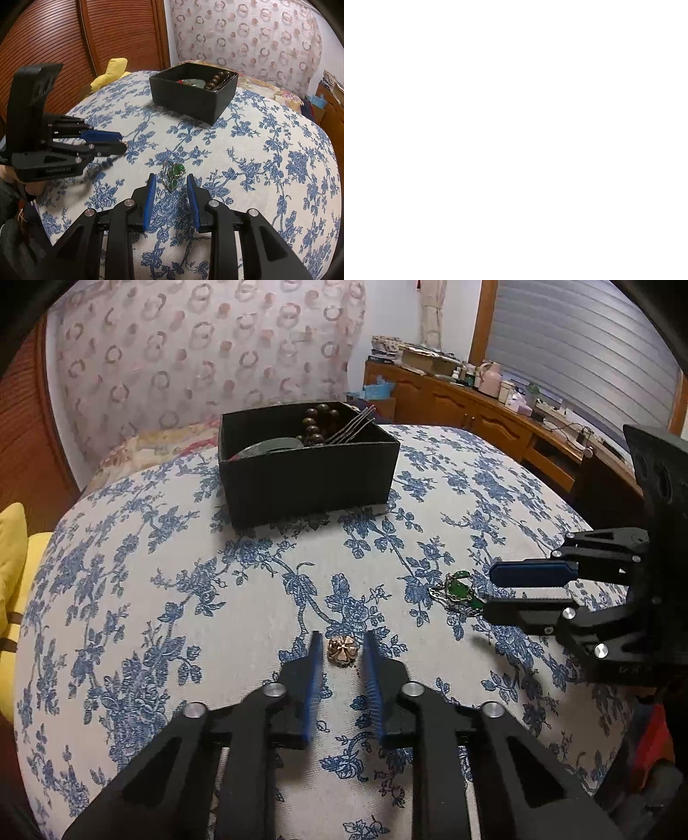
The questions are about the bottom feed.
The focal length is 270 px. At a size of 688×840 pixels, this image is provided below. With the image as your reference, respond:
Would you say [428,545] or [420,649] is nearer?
[420,649]

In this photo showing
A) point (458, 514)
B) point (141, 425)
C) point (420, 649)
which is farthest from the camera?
point (141, 425)

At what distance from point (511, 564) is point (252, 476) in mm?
172

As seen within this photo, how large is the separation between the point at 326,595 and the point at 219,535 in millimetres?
94

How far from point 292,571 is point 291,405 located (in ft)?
0.610

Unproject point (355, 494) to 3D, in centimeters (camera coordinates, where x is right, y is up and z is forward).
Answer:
(0.9, 6.1, 19.8)

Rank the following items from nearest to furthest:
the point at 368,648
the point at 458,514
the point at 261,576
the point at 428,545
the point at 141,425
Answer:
the point at 368,648, the point at 261,576, the point at 428,545, the point at 458,514, the point at 141,425

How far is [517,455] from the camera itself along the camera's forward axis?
1.028 meters

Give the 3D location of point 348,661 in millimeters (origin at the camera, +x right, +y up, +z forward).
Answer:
(3, -44, 128)

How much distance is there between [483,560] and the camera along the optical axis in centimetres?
18.4

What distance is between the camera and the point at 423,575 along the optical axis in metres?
0.169

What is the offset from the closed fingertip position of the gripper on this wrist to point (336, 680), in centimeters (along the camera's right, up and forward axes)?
(-0.3, -1.7, -0.9)

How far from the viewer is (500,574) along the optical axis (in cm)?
14.8

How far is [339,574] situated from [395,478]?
14.1 centimetres

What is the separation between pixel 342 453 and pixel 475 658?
0.502ft

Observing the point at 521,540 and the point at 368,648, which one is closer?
the point at 368,648

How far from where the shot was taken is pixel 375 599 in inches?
6.07

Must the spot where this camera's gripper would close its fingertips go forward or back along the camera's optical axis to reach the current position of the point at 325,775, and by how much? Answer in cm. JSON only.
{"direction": "back", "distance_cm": 4.0}

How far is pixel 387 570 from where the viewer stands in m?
0.170

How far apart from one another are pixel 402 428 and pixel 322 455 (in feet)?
0.887

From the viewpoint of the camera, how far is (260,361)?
1379 millimetres

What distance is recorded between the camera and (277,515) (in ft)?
0.608

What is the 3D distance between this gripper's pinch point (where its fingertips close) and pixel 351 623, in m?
0.015

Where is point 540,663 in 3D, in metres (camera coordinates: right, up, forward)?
(0.127, -0.058, 0.130)

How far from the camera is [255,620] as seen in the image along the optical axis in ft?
0.454

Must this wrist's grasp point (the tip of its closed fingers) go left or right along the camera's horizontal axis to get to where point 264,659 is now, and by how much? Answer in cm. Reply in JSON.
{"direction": "left", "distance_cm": 4.0}

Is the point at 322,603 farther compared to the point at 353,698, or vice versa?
the point at 322,603
